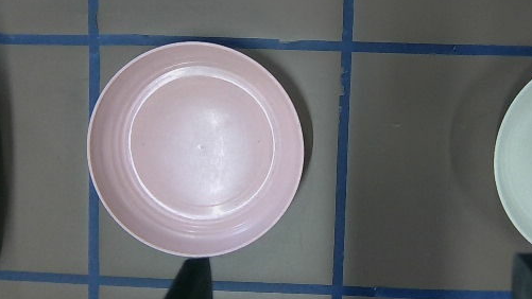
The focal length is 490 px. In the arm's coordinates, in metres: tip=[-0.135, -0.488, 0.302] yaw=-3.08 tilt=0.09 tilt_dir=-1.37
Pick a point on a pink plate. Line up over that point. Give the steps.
Pink plate: pixel (195, 141)
Going straight down, the gripper lands at: (340, 139)
Gap right in the picture ≈ -0.140 m
Gap up in the picture ≈ 0.000 m
Picture right, in the arm's axes = (cos(yaw), sin(yaw)) = (cos(-3.08), sin(-3.08)) = (-0.998, -0.062)
Picture up, in the arm's axes = (-sin(yaw), cos(yaw)) = (0.062, -0.998)
Move = gap right × picture right + gap up × picture up = -0.140 × (-0.998, -0.062) + 0.000 × (0.062, -0.998) = (0.140, 0.009) m
New position = tip + move = (-0.135, -0.488) + (0.140, 0.009) = (0.005, -0.479) m
Length of the move = √(0.140² + 0.009²) = 0.140 m
Already lined up (within 0.02 m)? 0.140 ≥ 0.02, so no
